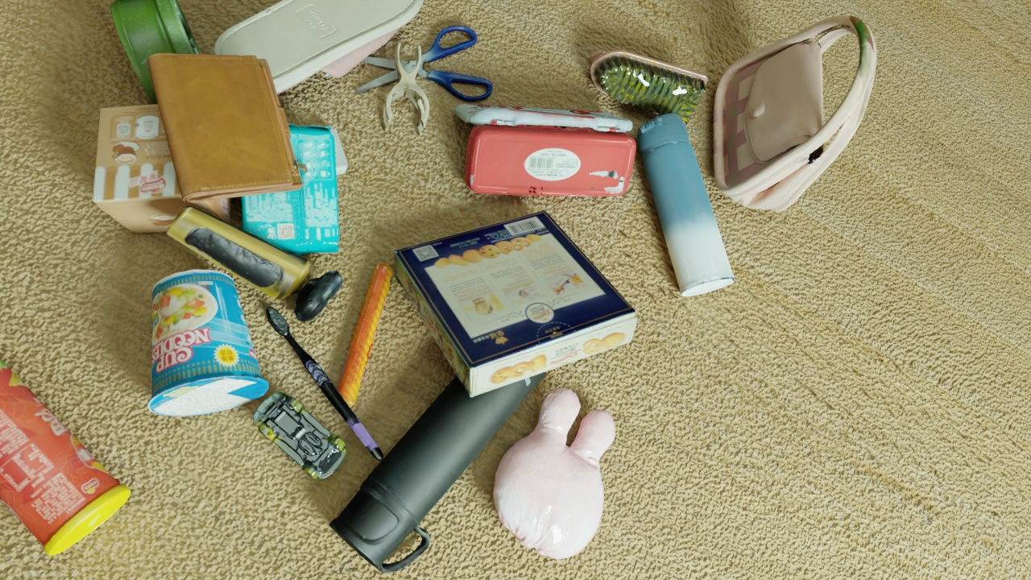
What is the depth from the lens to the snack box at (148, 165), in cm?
68.4
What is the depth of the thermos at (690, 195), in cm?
88.1
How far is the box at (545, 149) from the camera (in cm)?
85.5
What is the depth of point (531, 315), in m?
0.72
